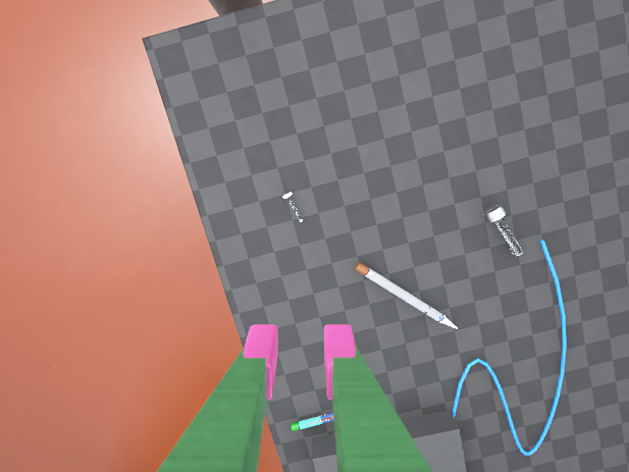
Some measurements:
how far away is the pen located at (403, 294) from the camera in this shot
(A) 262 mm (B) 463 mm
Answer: (B) 463 mm
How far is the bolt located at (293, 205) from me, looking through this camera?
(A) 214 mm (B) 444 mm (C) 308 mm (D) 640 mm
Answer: (B) 444 mm
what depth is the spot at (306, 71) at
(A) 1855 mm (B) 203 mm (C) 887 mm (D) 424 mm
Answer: (D) 424 mm
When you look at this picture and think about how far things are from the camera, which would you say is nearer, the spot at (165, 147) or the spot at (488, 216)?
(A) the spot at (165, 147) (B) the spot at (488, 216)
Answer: (B) the spot at (488, 216)
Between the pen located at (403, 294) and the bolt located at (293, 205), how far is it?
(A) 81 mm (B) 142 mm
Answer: (B) 142 mm
